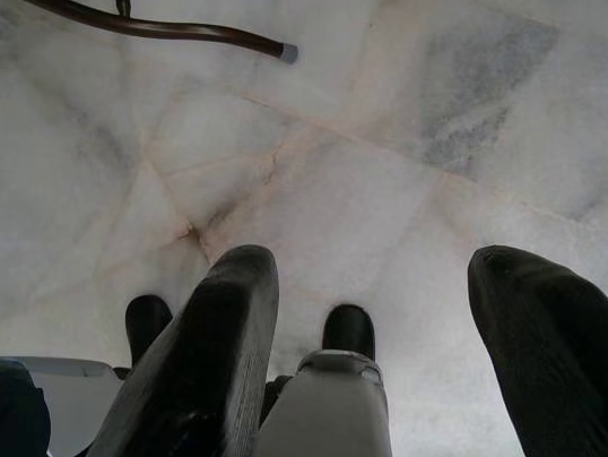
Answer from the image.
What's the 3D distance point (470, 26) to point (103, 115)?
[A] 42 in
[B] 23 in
[B] 23 in
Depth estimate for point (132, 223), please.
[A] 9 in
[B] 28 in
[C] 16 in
[B] 28 in
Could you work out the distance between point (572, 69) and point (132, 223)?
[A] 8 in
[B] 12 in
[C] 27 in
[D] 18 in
[C] 27 in
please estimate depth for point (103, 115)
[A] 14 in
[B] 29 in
[B] 29 in
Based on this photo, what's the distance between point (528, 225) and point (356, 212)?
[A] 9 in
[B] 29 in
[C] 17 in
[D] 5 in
[A] 9 in
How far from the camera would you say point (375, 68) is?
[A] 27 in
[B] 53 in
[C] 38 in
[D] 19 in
[A] 27 in
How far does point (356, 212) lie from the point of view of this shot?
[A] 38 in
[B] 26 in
[B] 26 in
